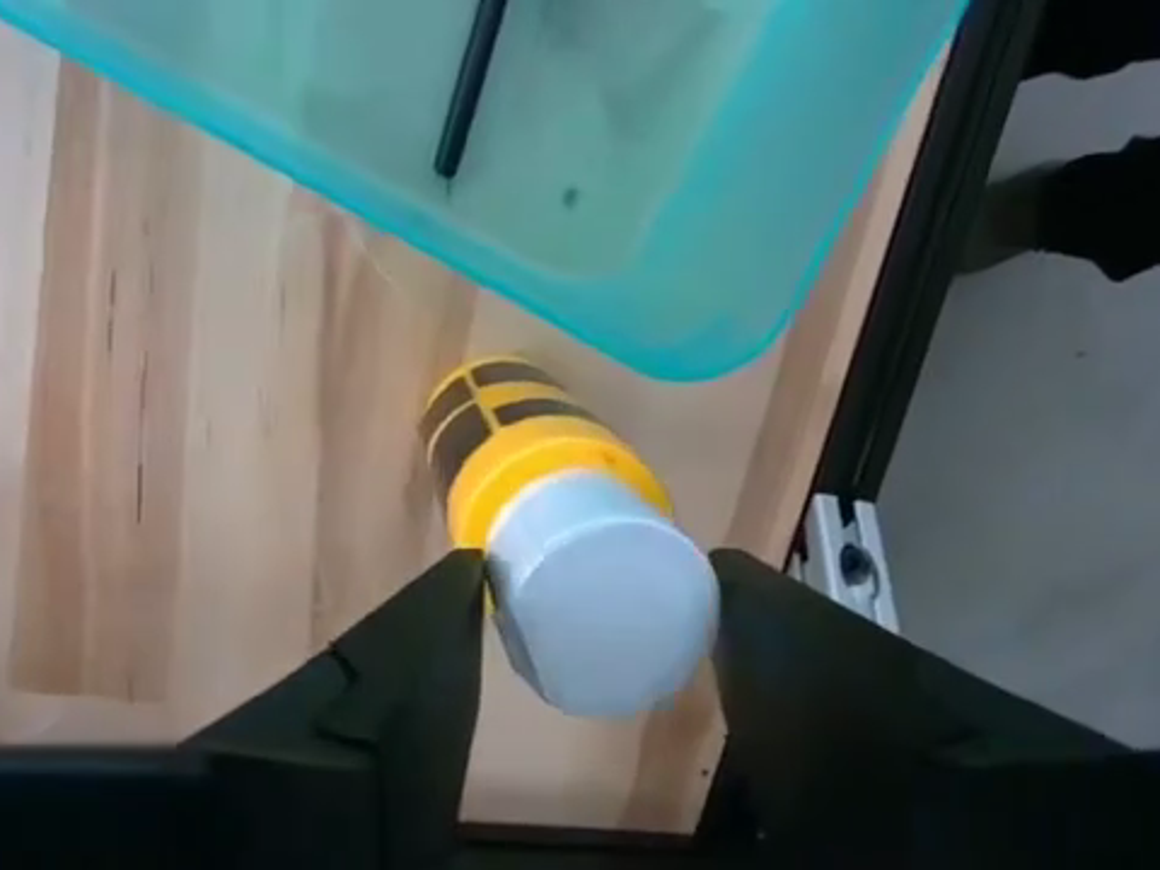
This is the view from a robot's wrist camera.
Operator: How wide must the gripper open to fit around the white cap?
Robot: 33 millimeters
